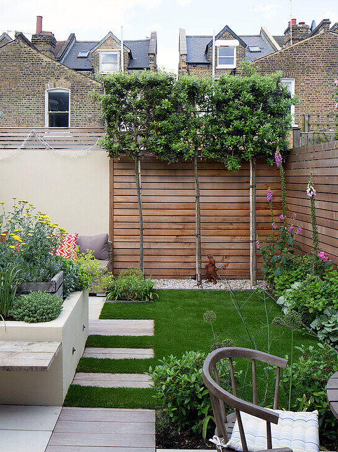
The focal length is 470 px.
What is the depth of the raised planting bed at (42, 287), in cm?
399.6
